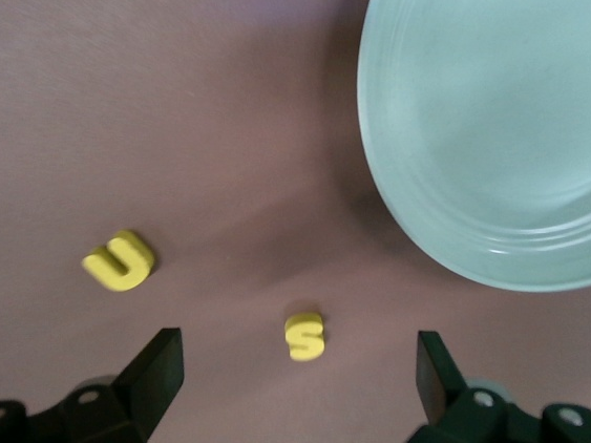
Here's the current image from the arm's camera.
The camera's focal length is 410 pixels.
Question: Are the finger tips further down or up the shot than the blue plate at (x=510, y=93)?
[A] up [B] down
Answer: B

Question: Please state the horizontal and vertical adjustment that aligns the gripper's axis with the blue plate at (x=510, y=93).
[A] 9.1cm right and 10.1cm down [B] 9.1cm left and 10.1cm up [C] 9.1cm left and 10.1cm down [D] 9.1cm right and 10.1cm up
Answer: D

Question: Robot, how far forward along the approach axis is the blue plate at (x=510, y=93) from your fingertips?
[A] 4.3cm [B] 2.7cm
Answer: B

